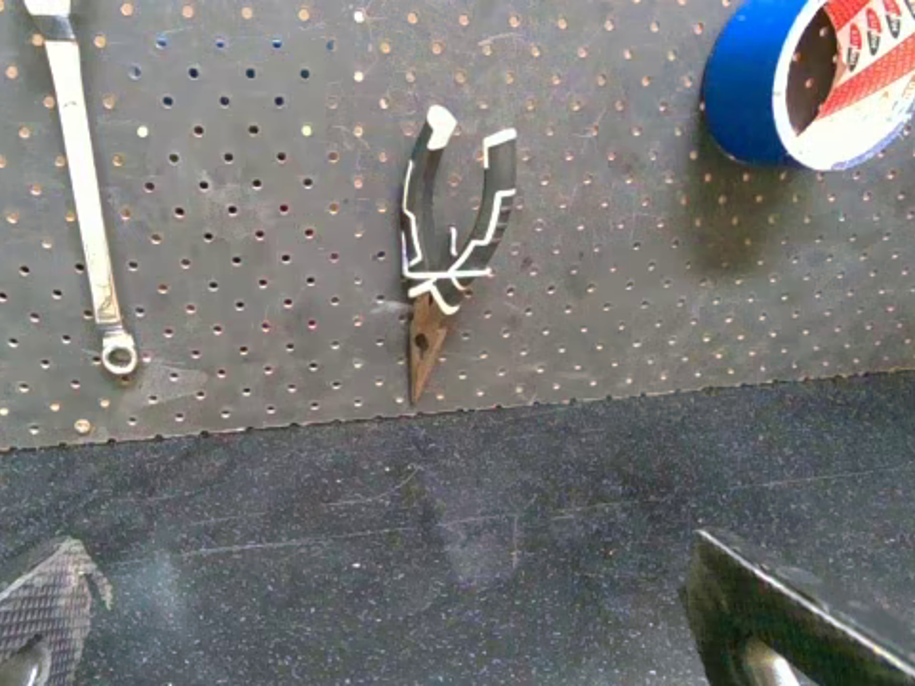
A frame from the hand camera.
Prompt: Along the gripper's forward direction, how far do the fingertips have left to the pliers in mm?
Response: 254 millimeters.

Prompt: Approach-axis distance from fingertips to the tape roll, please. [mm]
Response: Something like 313 millimeters.

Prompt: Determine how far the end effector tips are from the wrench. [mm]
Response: Approximately 261 millimeters.

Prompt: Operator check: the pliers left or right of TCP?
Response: That's right.

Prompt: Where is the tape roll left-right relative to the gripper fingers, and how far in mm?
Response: That's 224 millimeters to the right.

